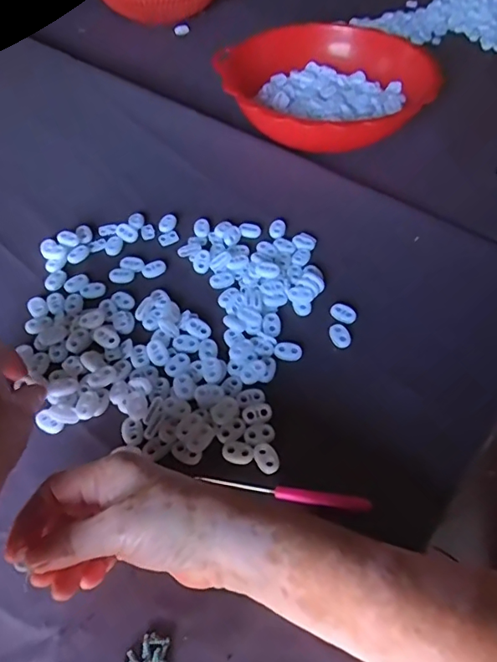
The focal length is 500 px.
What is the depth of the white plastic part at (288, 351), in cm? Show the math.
Edge pixels: (274, 352), (302, 352)
Physical size ≈ 2.3 cm
Size in pixels = 302 - 274 = 28 px
Distance = focal length × physical size / size in pixels = 500 × 2.3 / 28 = 41.1 cm
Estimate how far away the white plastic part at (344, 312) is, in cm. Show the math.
Edge pixels: (331, 307), (355, 320)
Physical size ≈ 2.4 cm
Size in pixels = √((355 - 331)² + (320 - 307)²) = 27 px
Distance = focal length × physical size / size in pixels = 500 × 2.4 / 27 = 44.4 cm
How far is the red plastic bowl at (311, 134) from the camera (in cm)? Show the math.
Edge pixels: (221, 84), (441, 84)
Physical size ≈ 26.2 cm
Size in pixels = 441 - 221 = 220 px
Distance = focal length × physical size / size in pixels = 500 × 26.2 / 220 = 59.5 cm
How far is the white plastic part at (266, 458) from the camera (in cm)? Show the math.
Edge pixels: (266, 442), (266, 474)
Physical size ≈ 2.2 cm
Size in pixels = 474 - 442 = 32 px
Distance = focal length × physical size / size in pixels = 500 × 2.2 / 32 = 34.4 cm
